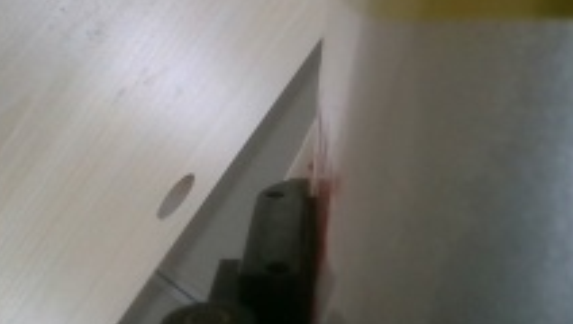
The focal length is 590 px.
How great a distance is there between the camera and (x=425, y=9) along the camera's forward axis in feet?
0.185

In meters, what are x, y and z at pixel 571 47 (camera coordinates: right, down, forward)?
(0.025, -0.010, 0.050)

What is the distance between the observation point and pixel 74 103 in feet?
1.066

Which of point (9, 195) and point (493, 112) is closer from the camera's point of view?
point (493, 112)

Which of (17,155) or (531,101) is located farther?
(17,155)

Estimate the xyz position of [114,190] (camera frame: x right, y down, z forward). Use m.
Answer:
(-0.126, 0.021, 0.439)

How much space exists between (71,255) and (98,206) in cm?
4.6

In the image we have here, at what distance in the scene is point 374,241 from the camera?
0.064 m

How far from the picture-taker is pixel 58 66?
29.3 centimetres

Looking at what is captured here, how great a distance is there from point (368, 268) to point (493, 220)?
15 mm

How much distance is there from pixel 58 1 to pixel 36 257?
0.200m

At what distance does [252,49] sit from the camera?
1.663ft

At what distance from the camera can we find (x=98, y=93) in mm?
340

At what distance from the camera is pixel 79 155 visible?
36.4cm

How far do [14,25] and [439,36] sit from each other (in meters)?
0.238

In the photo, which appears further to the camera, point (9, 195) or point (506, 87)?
point (9, 195)

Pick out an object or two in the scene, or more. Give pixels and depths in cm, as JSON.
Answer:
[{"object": "bag", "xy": [498, 201], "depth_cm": 5.5}]

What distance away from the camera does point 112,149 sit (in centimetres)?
39.9
